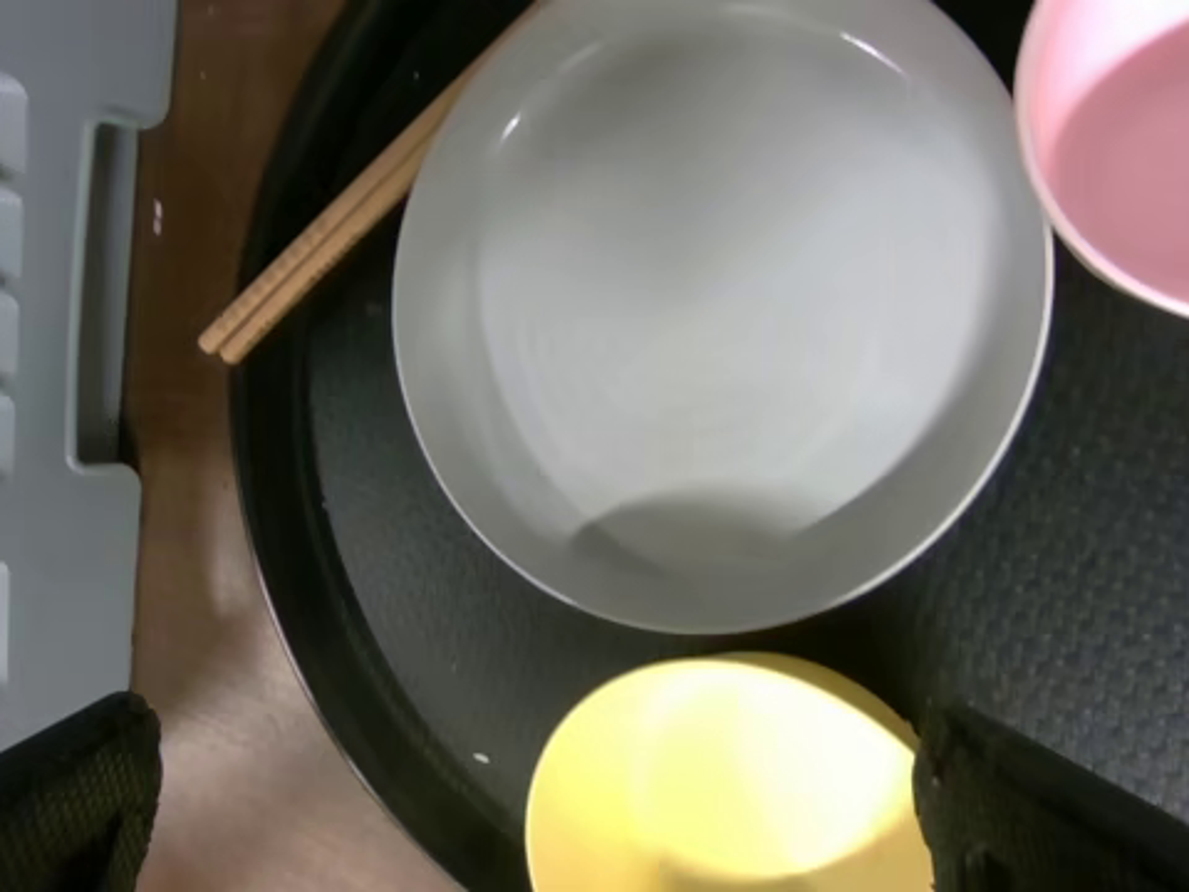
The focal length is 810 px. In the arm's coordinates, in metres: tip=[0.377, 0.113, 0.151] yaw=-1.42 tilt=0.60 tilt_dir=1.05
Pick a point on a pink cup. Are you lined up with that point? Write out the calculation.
Pink cup: at (1170, 87)
Where the gripper would land if lowered vertically: (786, 537)
Offset right in the image: about 0.081 m
Offset up in the image: about 0.110 m
Image right, in the arm's axes = (cos(yaw), sin(yaw)) = (cos(-1.42), sin(-1.42)) = (0.150, -0.989)
Image up, in the arm's axes = (-sin(yaw), cos(yaw)) = (0.989, 0.150)
Move = offset right * image right + offset up * image up = 0.081 * (0.150, -0.989) + 0.110 * (0.989, 0.150) = (0.121, -0.064) m
Goal = tip + move = (0.377, 0.113) + (0.121, -0.064) = (0.498, 0.049) m
Length of the move = sqrt(0.121^2 + (-0.064)^2) = 0.137 m
Lined up (within 0.02 m)? 0.137 >= 0.02, so no
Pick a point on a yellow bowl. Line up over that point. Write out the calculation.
Yellow bowl: at (724, 769)
Where the gripper would land if lowered vertically: (786, 537)
Offset right in the image: about -0.016 m
Offset up in the image: about -0.071 m
Image right, in the arm's axes = (cos(yaw), sin(yaw)) = (cos(-1.42), sin(-1.42)) = (0.150, -0.989)
Image up, in the arm's axes = (-sin(yaw), cos(yaw)) = (0.989, 0.150)
Move = offset right * image right + offset up * image up = -0.016 * (0.150, -0.989) + (-0.071) * (0.989, 0.150) = (-0.073, 0.005) m
Goal = tip + move = (0.377, 0.113) + (-0.073, 0.005) = (0.304, 0.118) m
Length of the move = sqrt((-0.073)^2 + 0.005^2) = 0.073 m
Already lined up (within 0.02 m)? 0.073 >= 0.02, so no
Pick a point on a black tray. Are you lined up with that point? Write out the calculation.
Black tray: at (1115, 608)
Where the gripper would land if lowered vertically: (786, 537)
Offset right in the image: about 0.078 m
Offset up in the image: about -0.011 m
Image right, in the arm's axes = (cos(yaw), sin(yaw)) = (cos(-1.42), sin(-1.42)) = (0.150, -0.989)
Image up, in the arm's axes = (-sin(yaw), cos(yaw)) = (0.989, 0.150)
Move = offset right * image right + offset up * image up = 0.078 * (0.150, -0.989) + (-0.011) * (0.989, 0.150) = (0.001, -0.079) m
Goal = tip + move = (0.377, 0.113) + (0.001, -0.079) = (0.378, 0.034) m
Length of the move = sqrt(0.001^2 + (-0.079)^2) = 0.079 m
Lined up (within 0.02 m)? 0.079 >= 0.02, so no
